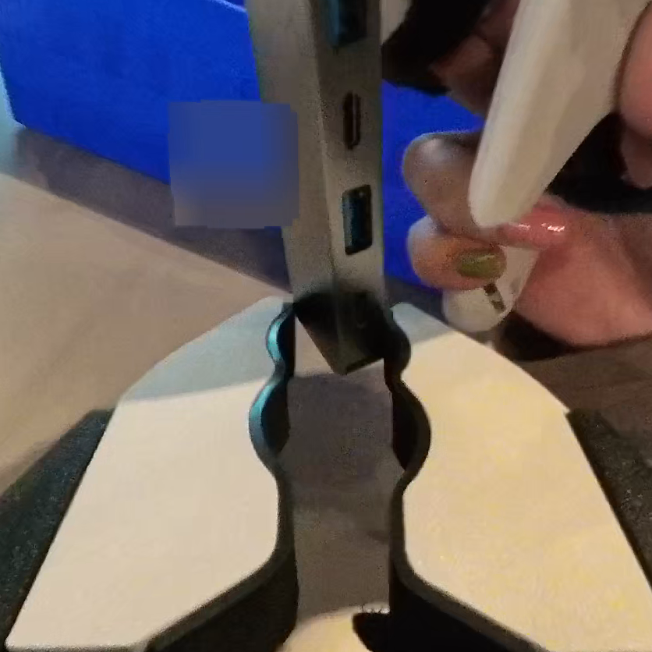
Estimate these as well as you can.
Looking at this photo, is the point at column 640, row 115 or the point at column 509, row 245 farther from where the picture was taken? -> point at column 509, row 245
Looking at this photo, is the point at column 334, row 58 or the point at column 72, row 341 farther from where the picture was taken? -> point at column 72, row 341
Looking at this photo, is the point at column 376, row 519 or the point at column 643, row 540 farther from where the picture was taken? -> point at column 376, row 519
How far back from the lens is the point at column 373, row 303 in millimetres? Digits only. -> 115
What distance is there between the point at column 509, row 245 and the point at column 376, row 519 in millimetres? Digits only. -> 116
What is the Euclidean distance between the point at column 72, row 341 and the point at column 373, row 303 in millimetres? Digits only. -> 176
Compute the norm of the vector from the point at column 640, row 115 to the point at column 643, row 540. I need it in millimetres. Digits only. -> 67
